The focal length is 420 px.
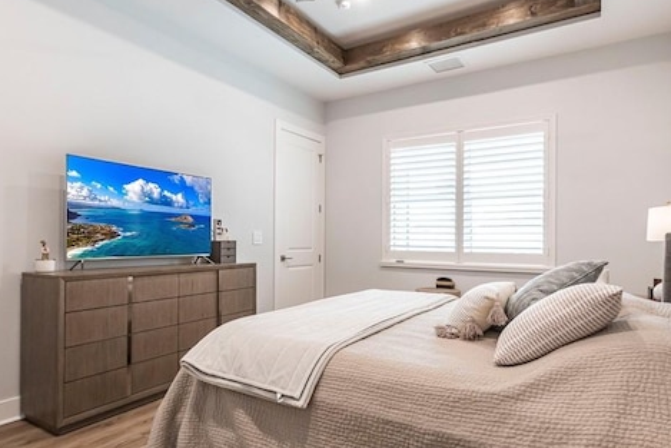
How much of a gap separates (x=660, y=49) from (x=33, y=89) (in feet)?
15.5

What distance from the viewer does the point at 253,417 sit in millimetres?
1481

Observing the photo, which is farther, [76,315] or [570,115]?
[570,115]

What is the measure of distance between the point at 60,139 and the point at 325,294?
3273 millimetres

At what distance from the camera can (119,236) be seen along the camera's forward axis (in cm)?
293

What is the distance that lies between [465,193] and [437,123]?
82 cm

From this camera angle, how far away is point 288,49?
392 centimetres

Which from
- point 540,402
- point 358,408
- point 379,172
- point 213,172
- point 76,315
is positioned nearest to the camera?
point 540,402

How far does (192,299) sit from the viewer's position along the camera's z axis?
310 cm

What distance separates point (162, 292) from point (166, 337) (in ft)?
1.05

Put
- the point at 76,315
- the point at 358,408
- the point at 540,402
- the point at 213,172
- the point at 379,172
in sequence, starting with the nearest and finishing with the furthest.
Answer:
the point at 540,402 → the point at 358,408 → the point at 76,315 → the point at 213,172 → the point at 379,172

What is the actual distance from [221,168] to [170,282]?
4.59 ft

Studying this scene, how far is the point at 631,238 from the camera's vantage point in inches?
144

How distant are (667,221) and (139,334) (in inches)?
141

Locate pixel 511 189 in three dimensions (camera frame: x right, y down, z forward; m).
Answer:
(1.73, -0.33, 4.17)

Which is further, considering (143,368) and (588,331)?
(143,368)

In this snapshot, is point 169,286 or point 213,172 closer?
point 169,286

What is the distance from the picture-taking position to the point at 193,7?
325 cm

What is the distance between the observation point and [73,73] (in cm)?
292

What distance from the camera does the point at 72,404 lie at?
92.4 inches

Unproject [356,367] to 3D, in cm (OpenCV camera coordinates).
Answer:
(7, 48, 137)

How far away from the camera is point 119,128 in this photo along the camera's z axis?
3.17 metres

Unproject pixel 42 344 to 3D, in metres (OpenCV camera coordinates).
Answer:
(-1.72, 0.71, 2.42)
